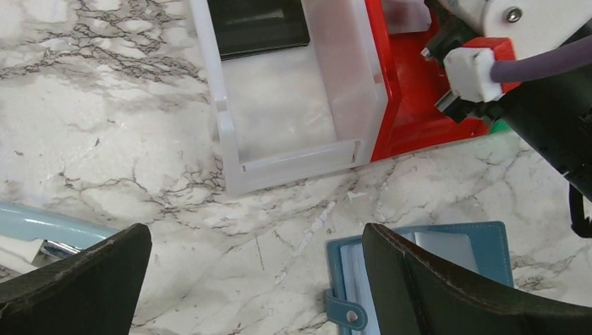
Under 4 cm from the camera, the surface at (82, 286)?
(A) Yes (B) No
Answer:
B
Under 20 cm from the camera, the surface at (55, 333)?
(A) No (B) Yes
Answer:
B
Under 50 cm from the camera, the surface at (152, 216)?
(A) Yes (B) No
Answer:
A
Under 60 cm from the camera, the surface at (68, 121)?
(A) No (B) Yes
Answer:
B
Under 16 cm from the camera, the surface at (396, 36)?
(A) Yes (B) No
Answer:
B
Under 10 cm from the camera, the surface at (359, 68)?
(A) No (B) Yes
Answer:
A
